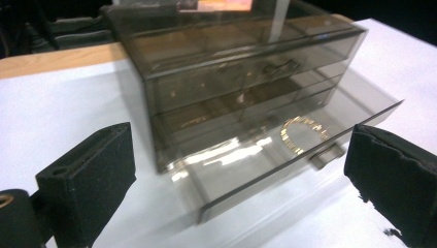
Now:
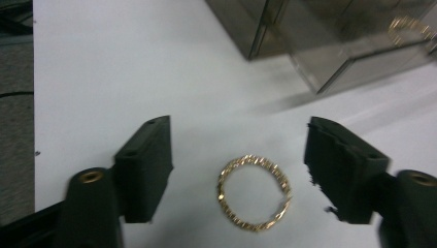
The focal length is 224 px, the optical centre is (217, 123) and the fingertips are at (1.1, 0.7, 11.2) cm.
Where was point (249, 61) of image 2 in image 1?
[160, 173]
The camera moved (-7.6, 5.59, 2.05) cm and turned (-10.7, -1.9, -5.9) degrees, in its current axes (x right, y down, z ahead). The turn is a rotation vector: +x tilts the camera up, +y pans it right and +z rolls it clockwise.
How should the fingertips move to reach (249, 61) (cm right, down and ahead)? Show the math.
Same point in image 1: (160, 173)
Lens distortion: small
With the camera's turn undone = (160, 173) rotated by (10.7, 1.9, 5.9) degrees = (166, 125)
Shift in x = 166 - 249 = -83 px
Pixels from centre = 166 - 217 = -51 px
Depth = (focal length * move right - pixels from centre * move ahead) / shift = (224 * (-7.6) - (-51) * 2.05) / (-83) = (-1702.4 - (-104.55)) / (-83) = -1597.85 / (-83) = 19.3 cm
Right of the camera = (x - centre x) * depth / focal length = (249 - 217) * 19.3 / 224 = 2.8 cm
Down from the camera = (y - centre y) * depth / focal length = (61 - 123) * 19.3 / 224 = -5.3 cm
From the fingertips = (right, down, depth) - fingertips = (2.8, -5.3, 19.3) - (1.1, 0.7, 11.2) = (1.7, -6.0, 8.1) cm
Would the fingertips close on that exact spot? no
